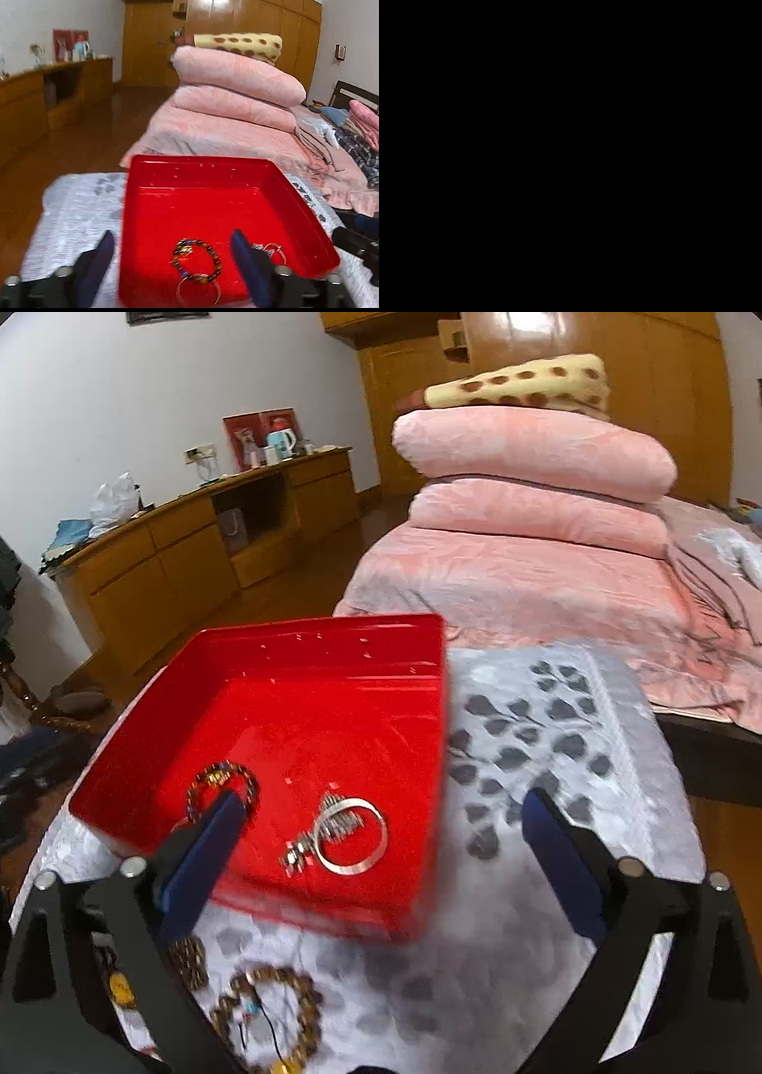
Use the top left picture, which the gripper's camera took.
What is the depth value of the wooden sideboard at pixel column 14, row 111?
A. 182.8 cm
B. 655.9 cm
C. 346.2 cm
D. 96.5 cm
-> D
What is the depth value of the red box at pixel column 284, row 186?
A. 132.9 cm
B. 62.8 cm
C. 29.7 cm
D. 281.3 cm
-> C
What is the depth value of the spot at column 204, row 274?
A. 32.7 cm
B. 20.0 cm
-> B
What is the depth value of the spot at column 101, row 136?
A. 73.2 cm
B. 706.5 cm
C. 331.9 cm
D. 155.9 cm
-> D
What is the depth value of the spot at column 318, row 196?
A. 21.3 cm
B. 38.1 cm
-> B
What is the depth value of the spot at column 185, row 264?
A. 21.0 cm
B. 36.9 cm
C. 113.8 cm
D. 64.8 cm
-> A
